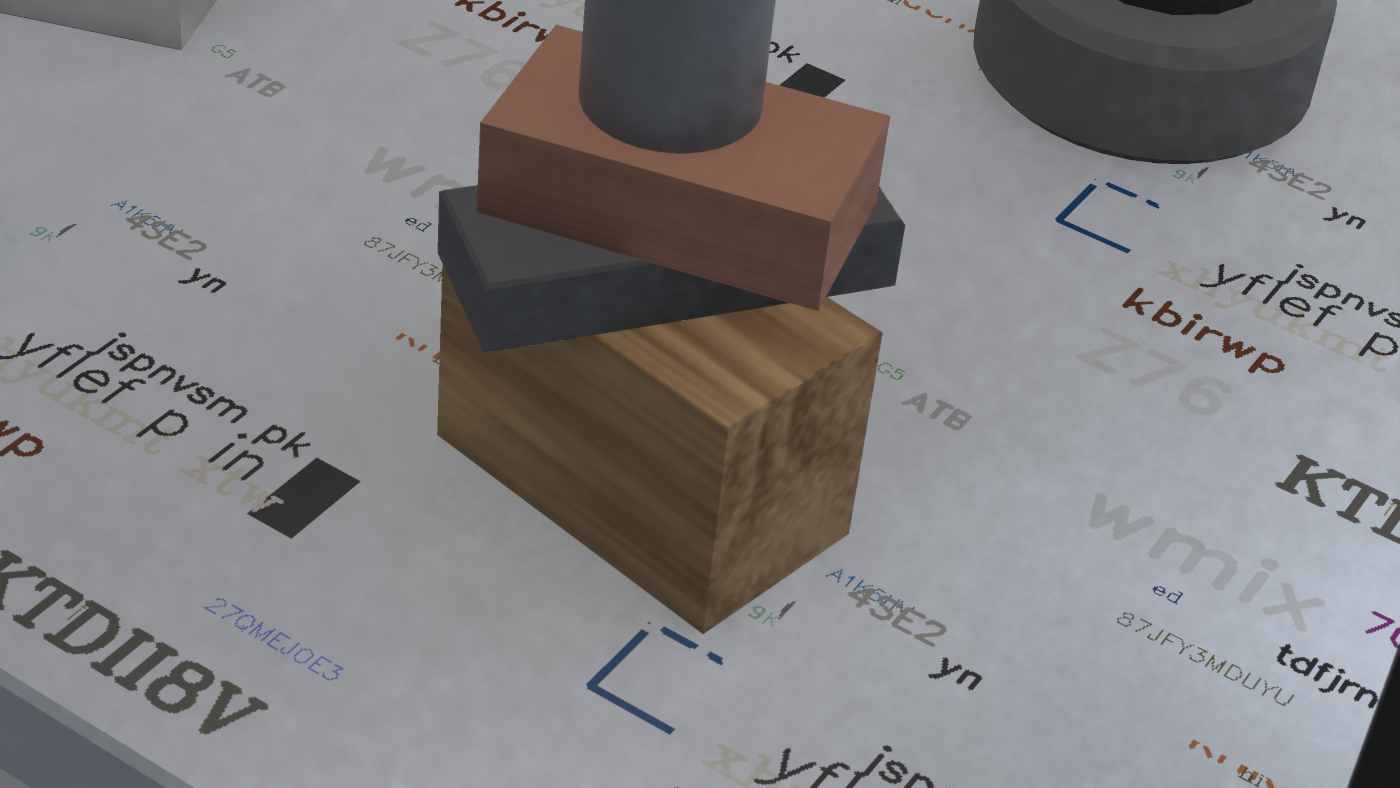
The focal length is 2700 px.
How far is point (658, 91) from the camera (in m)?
0.50
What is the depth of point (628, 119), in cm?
50.6
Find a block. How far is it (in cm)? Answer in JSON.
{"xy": [676, 441], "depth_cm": 52.3}
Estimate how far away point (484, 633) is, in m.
0.54
